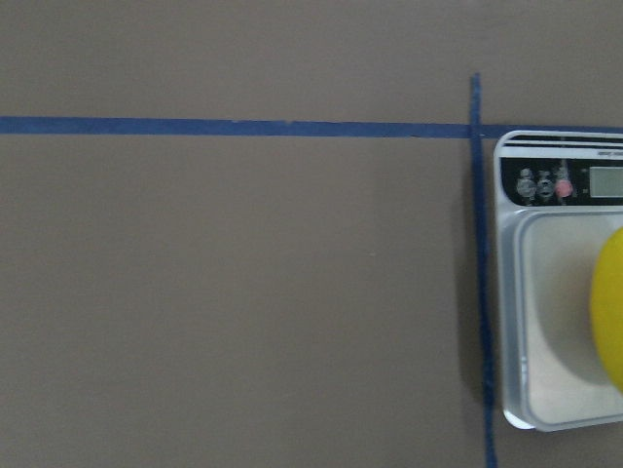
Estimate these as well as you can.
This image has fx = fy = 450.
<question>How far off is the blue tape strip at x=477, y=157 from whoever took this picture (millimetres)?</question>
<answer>Approximately 316 mm.</answer>
